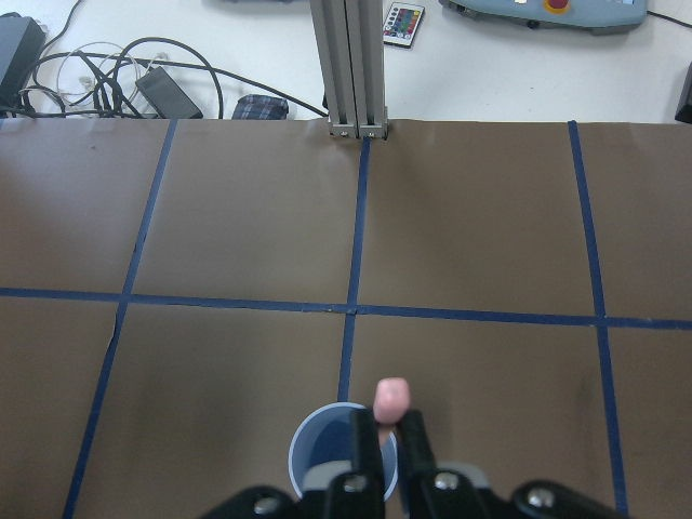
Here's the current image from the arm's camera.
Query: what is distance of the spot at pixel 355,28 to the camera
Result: 46.2 cm
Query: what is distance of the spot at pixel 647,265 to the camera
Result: 50.2 cm
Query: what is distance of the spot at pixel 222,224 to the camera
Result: 56.3 cm
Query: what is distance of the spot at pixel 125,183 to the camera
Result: 59.7 cm
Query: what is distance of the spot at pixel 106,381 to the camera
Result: 50.2 cm
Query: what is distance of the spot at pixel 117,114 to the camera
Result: 67.5 cm
